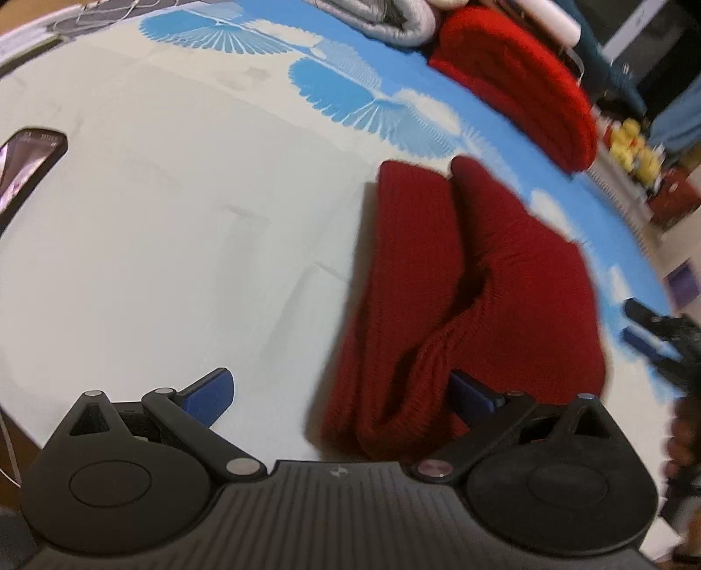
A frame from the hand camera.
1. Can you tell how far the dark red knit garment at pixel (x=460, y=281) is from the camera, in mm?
Roughly 201 millimeters.
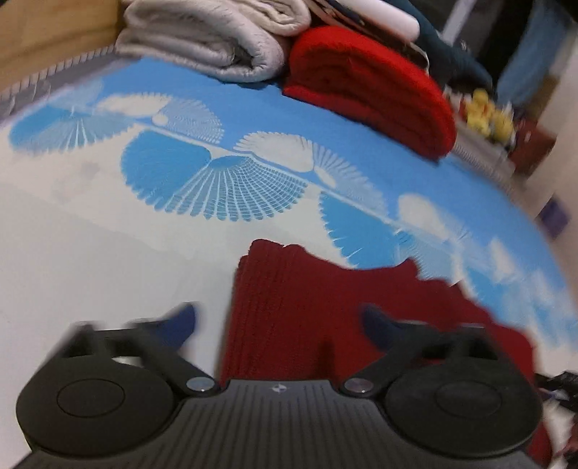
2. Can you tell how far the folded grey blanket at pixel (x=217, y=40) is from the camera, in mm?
Roughly 565 millimeters.
